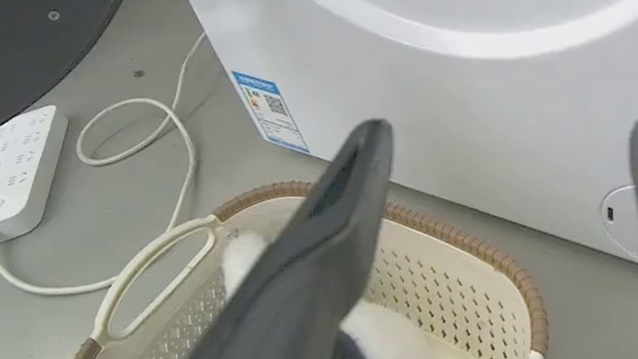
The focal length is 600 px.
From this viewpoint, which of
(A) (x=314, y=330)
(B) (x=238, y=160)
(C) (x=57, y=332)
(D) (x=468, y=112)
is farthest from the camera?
(B) (x=238, y=160)

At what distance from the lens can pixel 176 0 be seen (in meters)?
1.24

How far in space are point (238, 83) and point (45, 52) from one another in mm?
215

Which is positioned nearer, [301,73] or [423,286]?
[423,286]

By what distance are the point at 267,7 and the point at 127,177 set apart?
38.9 cm

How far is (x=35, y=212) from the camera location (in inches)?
34.23

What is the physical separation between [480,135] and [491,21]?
110 mm

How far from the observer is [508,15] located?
1.358ft

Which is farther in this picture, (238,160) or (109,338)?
(238,160)

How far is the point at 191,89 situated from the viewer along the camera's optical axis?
994 mm

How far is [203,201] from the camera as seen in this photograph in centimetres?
79.3

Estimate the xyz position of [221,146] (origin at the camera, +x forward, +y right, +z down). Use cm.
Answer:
(86.2, -12.0, -4.7)

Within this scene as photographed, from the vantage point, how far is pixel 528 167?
1.617 feet

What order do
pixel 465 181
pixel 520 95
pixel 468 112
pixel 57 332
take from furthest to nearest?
1. pixel 57 332
2. pixel 465 181
3. pixel 468 112
4. pixel 520 95

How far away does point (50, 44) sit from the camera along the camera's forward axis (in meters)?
0.54

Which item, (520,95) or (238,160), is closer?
(520,95)

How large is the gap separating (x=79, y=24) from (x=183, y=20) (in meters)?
0.65

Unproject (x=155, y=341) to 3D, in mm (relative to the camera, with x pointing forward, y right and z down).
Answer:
(528, -120, 124)

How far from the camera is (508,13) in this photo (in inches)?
16.29

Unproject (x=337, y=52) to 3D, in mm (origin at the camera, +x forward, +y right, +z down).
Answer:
(556, 18, -116)

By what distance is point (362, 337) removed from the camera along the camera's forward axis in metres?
0.44

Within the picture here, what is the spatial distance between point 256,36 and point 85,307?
13.73 inches

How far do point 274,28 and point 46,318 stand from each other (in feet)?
1.33
